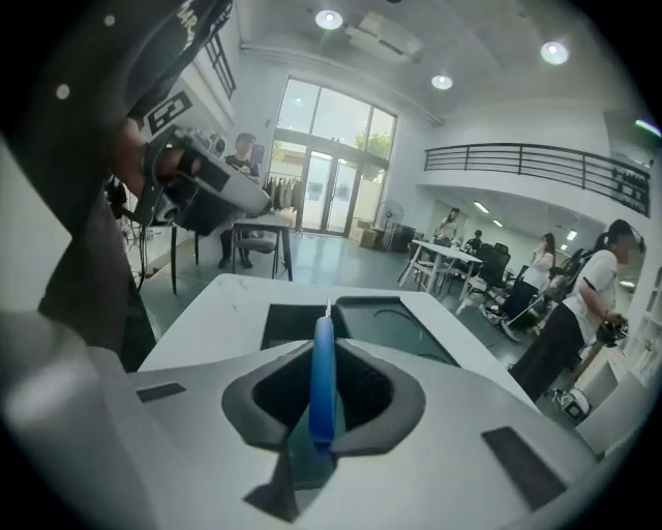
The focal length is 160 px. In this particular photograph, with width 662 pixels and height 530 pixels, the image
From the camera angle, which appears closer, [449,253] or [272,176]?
[449,253]

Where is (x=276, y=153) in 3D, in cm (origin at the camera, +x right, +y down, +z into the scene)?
(-133.9, -280.4, 346.2)

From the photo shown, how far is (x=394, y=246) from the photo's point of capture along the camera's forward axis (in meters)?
4.569

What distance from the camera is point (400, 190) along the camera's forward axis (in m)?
4.561

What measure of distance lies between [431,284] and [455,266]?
1051 mm

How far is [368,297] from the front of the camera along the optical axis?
0.945ft

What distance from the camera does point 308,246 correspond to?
3.435 meters

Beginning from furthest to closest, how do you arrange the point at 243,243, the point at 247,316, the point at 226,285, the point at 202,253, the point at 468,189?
1. the point at 468,189
2. the point at 202,253
3. the point at 243,243
4. the point at 226,285
5. the point at 247,316

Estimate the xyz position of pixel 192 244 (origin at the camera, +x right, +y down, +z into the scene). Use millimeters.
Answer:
(-2578, -334, 2421)

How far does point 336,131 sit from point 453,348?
505.2cm

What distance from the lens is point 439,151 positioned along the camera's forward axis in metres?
3.768

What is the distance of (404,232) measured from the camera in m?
4.477

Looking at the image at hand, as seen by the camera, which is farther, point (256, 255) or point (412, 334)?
point (256, 255)

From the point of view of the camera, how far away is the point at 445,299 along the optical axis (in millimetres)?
2111

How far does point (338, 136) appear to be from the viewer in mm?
3660

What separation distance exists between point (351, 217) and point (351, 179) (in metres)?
1.152

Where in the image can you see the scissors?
(322, 388)

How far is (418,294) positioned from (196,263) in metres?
2.599
